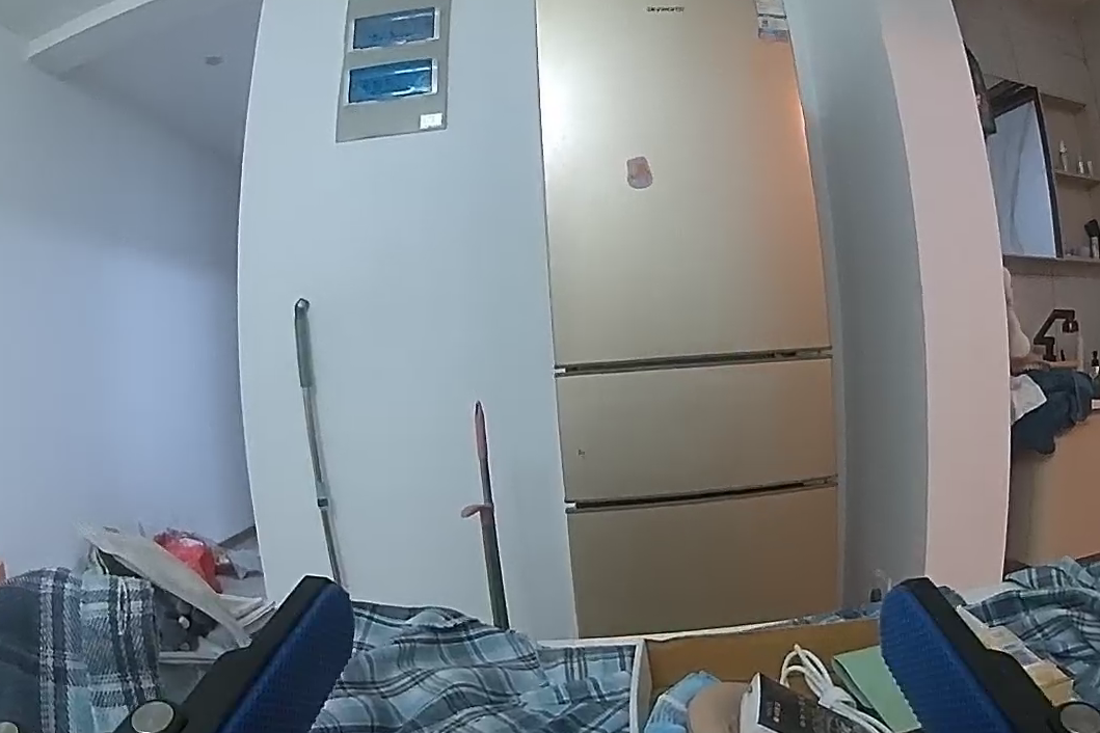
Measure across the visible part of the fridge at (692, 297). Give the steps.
Actual size ≈ 51.6 cm
Edge pixels: (552, 307), (824, 289)
Size in pixels = √((824 − 552)² + (307 − 289)²) = 273 px
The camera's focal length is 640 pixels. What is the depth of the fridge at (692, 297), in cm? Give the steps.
Depth = focal length × actual size / size in pixels = 640 × 51.6 / 273 = 121.0 cm
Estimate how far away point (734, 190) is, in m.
1.15
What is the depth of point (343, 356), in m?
1.62
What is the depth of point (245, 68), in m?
2.28
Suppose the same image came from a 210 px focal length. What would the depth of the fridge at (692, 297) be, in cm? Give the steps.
Depth = focal length × actual size / size in pixels = 210 × 51.6 / 273 = 39.7 cm
